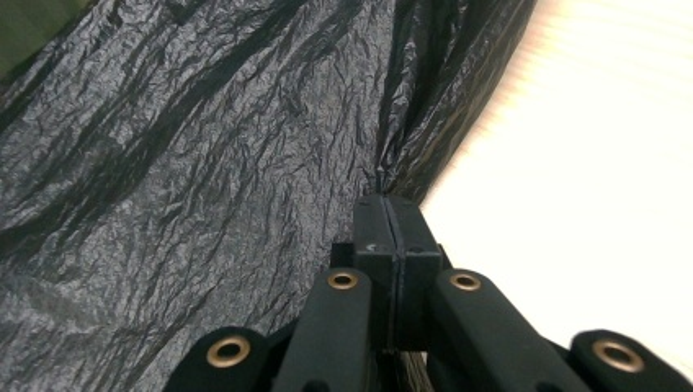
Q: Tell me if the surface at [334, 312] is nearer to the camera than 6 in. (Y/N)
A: Y
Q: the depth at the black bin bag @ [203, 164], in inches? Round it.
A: about 5 in
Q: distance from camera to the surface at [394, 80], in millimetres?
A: about 136 mm
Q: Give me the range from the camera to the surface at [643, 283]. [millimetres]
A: about 107 mm
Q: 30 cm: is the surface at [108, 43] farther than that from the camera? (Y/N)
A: N
